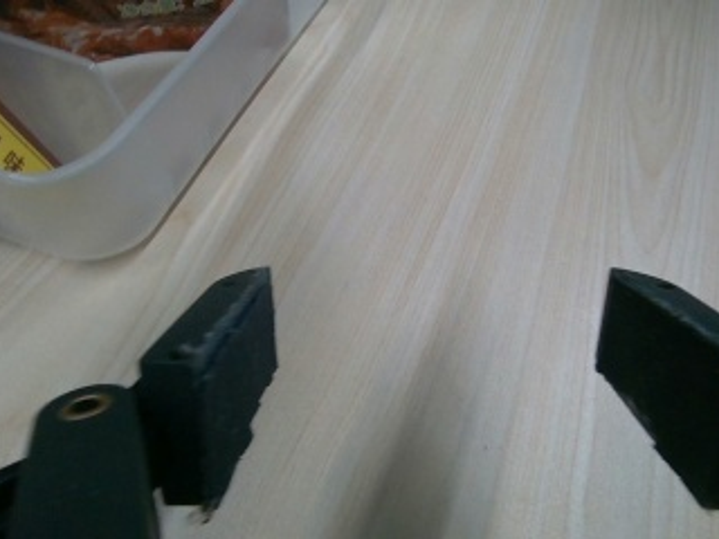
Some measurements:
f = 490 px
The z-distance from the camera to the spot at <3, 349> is 15.6cm.
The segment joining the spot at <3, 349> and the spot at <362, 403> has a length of 11.1cm.
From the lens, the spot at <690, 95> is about 23.4cm away.
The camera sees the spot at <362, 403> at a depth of 15.1cm.
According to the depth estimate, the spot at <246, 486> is 13.8cm from the camera.
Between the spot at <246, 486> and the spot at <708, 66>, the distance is 29.8cm.
